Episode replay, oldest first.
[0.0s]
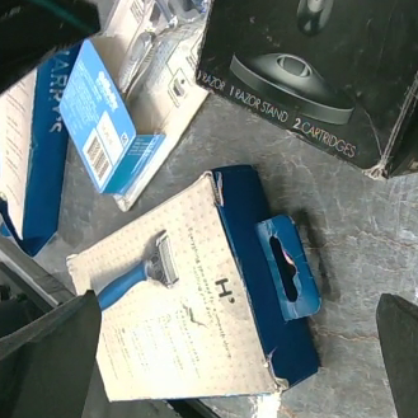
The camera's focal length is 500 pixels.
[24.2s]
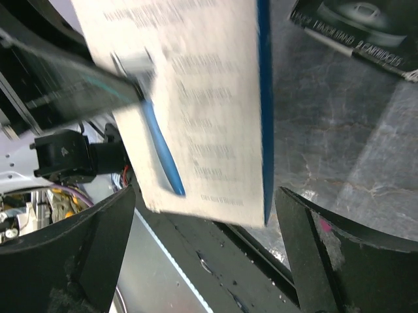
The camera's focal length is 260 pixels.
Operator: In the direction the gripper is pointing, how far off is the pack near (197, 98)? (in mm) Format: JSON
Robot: {"estimate_mm": 53}
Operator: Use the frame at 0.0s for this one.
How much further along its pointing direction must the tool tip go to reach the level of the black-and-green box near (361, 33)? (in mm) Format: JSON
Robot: {"estimate_mm": 69}
